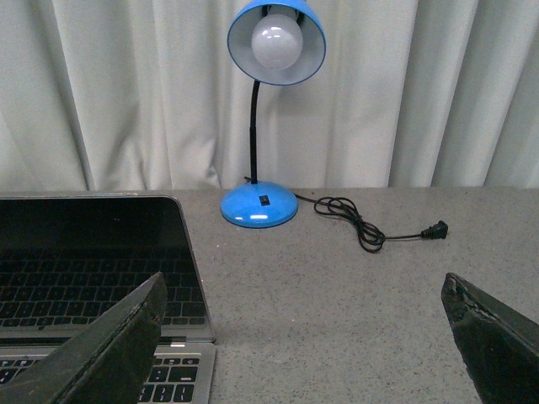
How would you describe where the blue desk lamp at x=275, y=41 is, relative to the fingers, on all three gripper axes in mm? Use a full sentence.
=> To touch the blue desk lamp at x=275, y=41, the robot must shift its gripper 3mm to the left, 42mm up and 336mm forward.
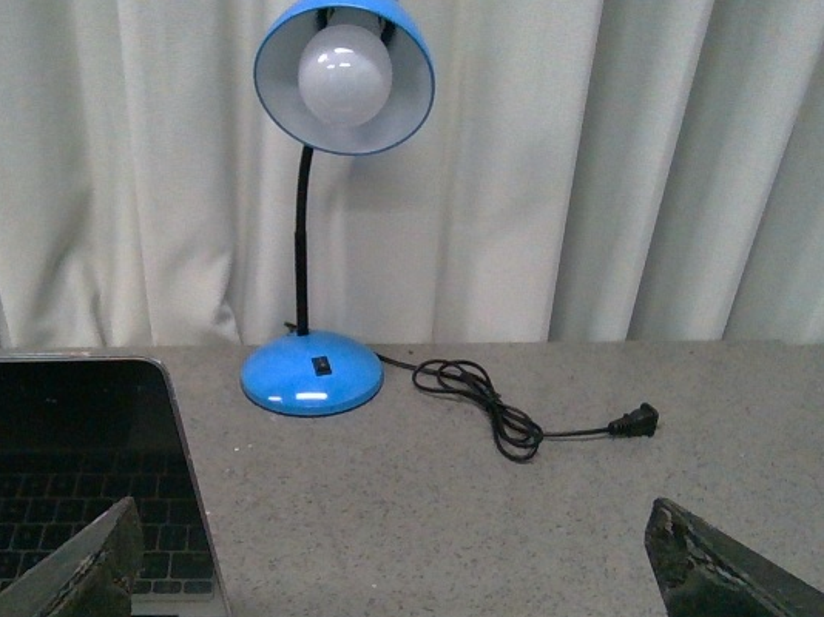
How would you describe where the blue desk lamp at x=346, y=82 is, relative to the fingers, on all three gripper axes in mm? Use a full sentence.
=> To touch the blue desk lamp at x=346, y=82, the robot must shift its gripper 0mm to the left, 38mm up and 336mm forward.
